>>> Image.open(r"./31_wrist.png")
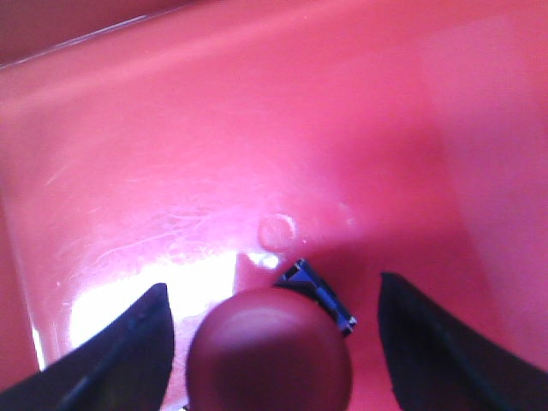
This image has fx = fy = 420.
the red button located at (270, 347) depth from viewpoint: 9.2 centimeters
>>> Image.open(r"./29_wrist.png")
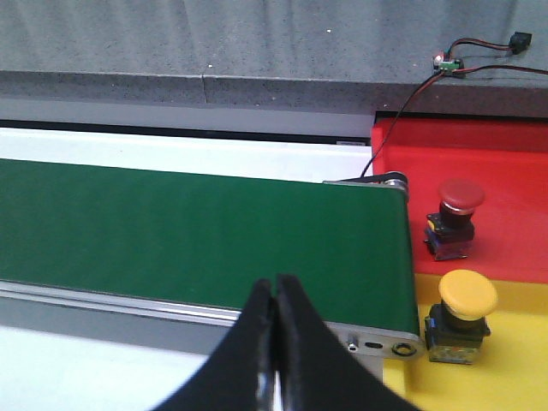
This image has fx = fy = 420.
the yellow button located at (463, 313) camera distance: 28.4 centimeters
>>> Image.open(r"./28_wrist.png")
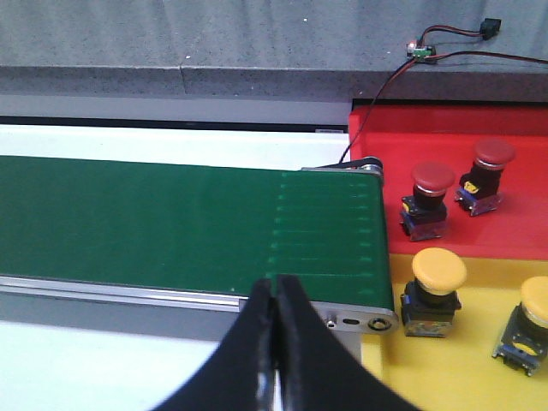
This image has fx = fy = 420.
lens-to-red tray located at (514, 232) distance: 43.1 centimeters
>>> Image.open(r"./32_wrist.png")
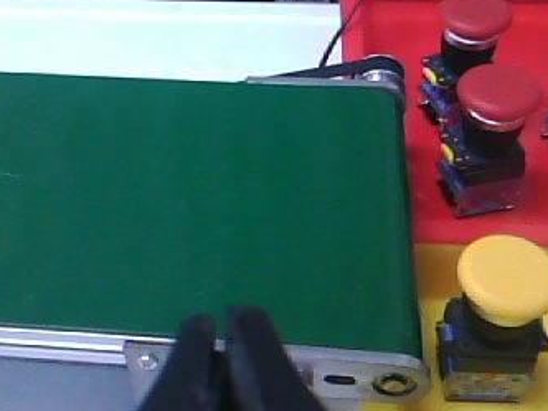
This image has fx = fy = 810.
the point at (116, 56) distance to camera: 52.3 centimeters
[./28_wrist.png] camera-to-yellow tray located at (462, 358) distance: 33.9 centimeters
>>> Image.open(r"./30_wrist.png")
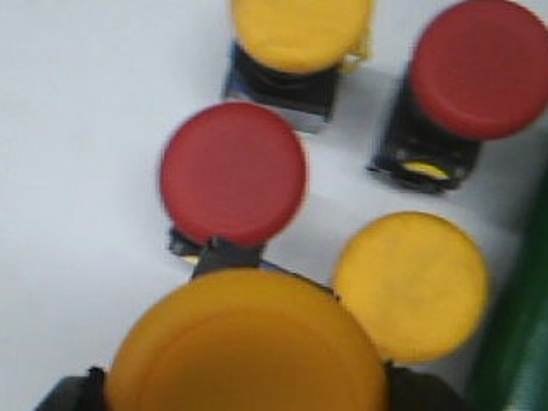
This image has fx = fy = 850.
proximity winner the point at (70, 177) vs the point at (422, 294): The point at (422, 294)
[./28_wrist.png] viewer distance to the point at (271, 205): 38.1 centimeters
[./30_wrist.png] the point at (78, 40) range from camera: 29.9 centimeters
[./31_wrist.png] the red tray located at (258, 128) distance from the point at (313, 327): 10.4 centimeters
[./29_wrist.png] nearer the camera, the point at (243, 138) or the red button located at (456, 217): The red button located at (456, 217)
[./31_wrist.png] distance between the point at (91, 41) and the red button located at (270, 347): 16.1 centimeters
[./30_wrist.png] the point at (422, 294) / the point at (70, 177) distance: 13.7 centimeters
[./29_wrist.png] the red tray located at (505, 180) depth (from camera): 49.5 centimeters
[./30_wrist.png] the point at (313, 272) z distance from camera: 28.7 centimeters
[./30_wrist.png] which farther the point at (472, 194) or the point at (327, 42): The point at (472, 194)
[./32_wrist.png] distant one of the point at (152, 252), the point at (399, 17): The point at (399, 17)
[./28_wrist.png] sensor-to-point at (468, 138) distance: 55.7 centimeters
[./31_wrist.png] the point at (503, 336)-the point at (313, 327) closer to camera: The point at (313, 327)
